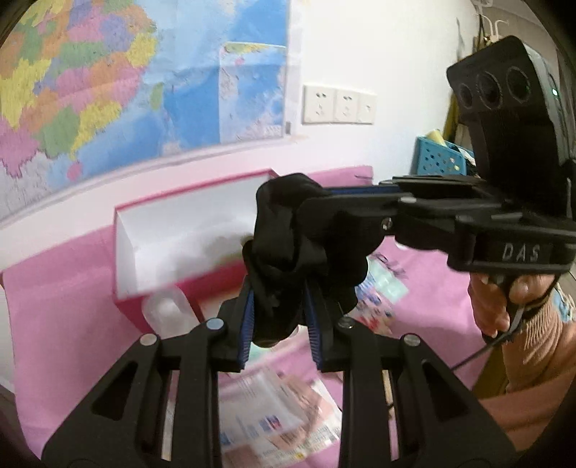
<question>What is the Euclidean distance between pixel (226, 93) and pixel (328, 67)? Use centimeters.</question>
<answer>20.8</answer>
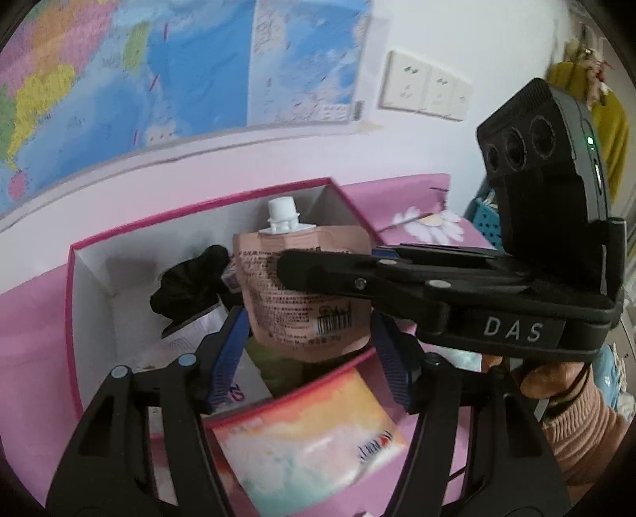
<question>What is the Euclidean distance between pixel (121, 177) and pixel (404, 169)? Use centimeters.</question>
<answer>37.6</answer>
